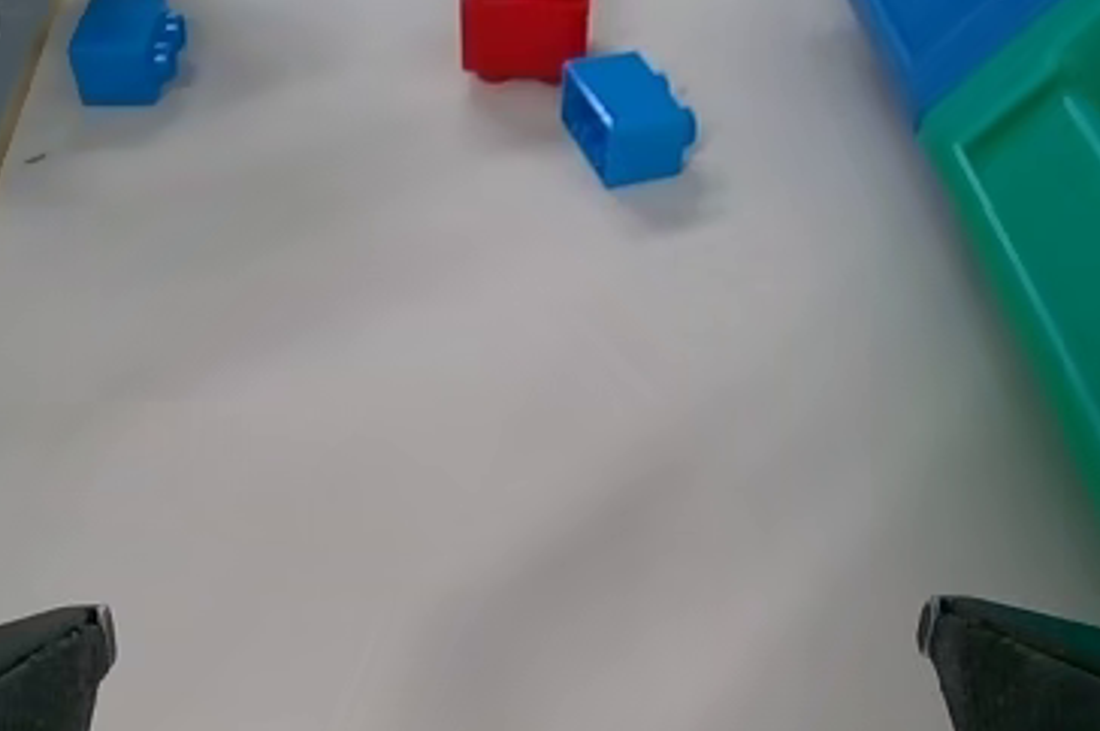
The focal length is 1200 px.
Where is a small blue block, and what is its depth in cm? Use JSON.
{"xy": [627, 122], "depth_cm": 26.9}
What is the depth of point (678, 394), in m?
0.236
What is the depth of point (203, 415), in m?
0.237
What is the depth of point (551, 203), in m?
0.276
